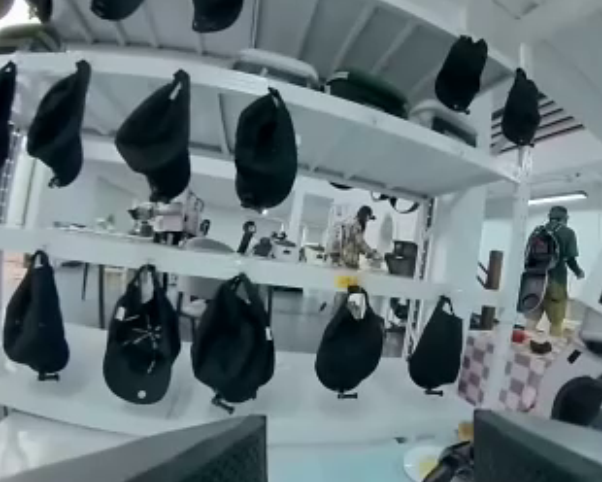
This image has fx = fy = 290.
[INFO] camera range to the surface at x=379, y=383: 96.5 cm.
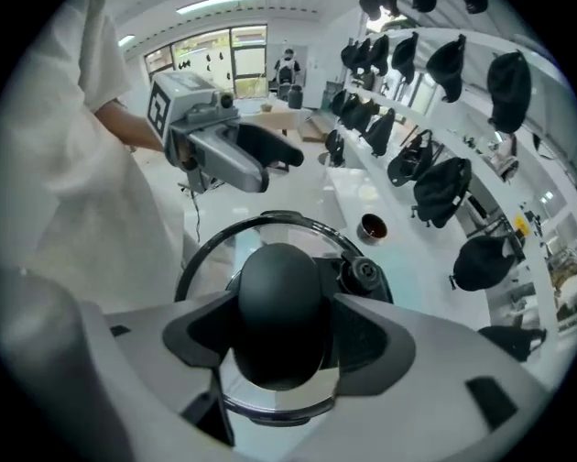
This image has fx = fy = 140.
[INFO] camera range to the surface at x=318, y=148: 207.7 cm.
